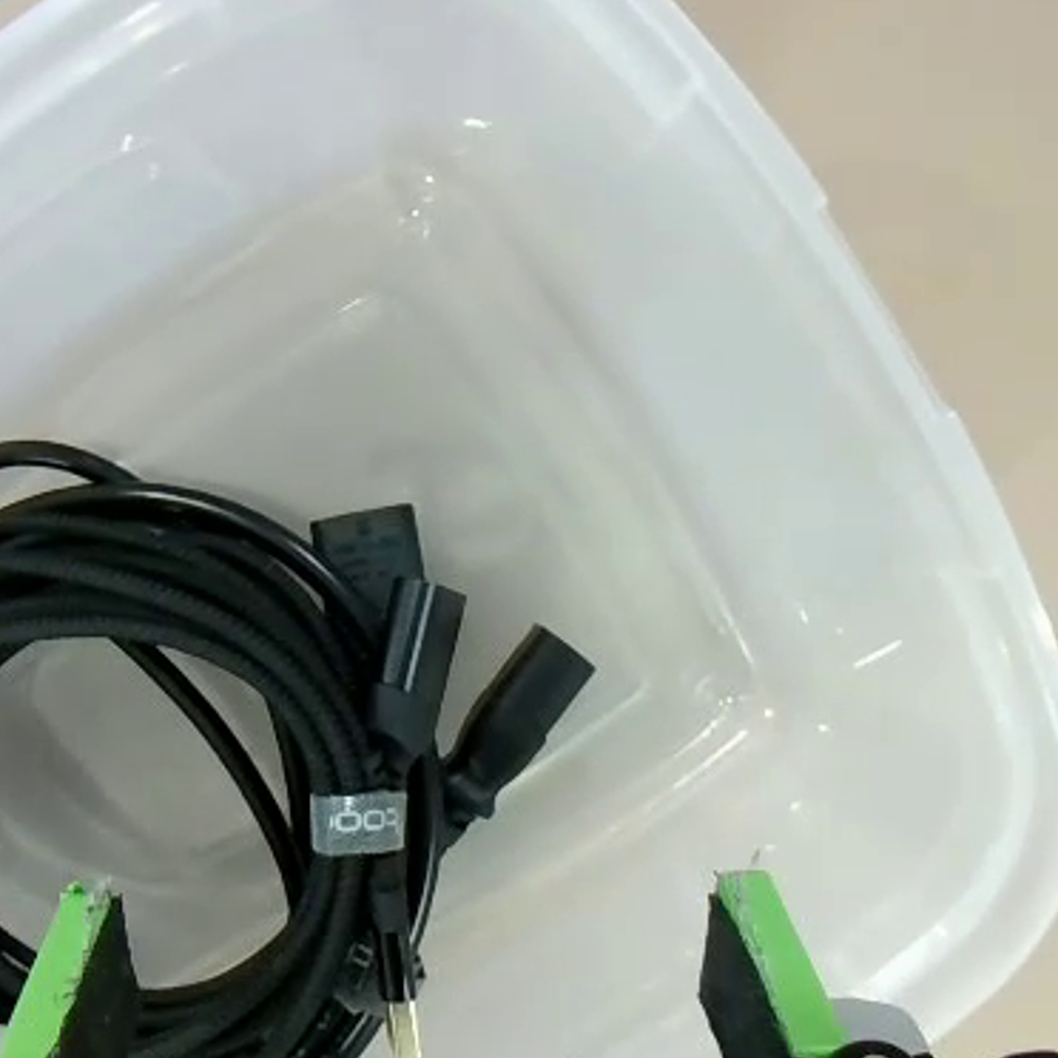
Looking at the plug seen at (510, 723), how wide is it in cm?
1.6 centimetres
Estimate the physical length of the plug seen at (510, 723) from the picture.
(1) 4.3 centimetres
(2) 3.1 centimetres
1
